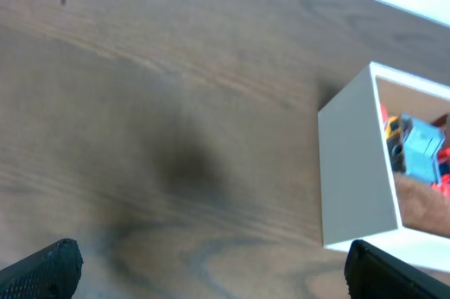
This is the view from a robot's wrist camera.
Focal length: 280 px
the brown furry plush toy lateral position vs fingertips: Right: 8 inches.
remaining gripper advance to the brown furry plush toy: 6 inches.
